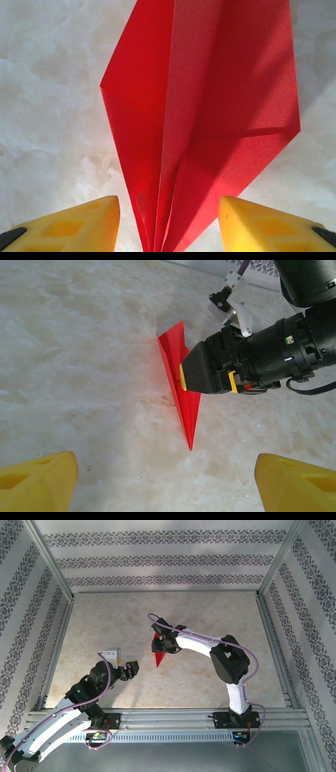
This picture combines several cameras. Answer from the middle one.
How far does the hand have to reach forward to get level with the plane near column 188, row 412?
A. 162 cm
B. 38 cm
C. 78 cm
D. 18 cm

D. 18 cm

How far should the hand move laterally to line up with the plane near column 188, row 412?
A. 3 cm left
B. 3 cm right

B. 3 cm right

